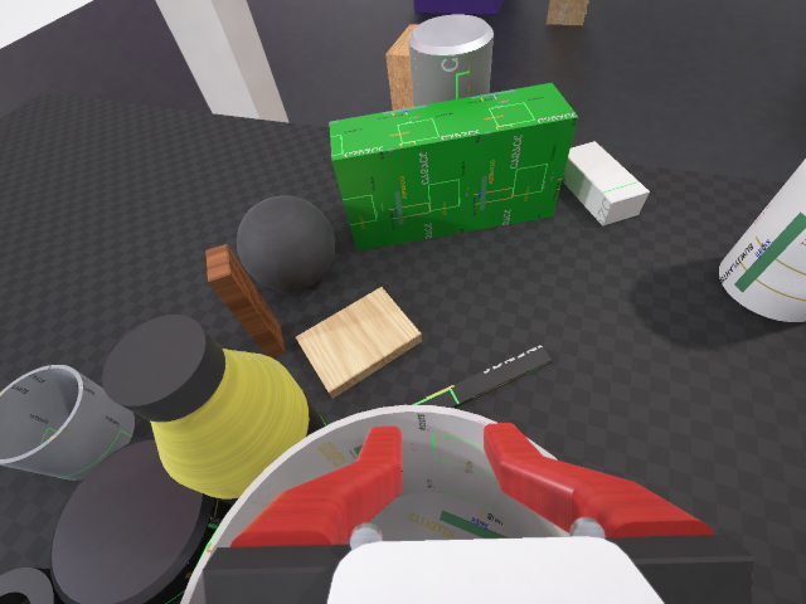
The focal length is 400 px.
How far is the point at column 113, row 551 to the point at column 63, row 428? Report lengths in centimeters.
7.4 cm.
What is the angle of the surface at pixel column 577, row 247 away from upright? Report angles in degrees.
90°.
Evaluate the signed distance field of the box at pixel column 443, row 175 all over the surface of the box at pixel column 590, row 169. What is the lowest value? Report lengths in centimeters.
2.4 cm.
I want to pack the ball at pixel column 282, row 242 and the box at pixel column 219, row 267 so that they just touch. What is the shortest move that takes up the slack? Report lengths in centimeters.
1.6 cm.
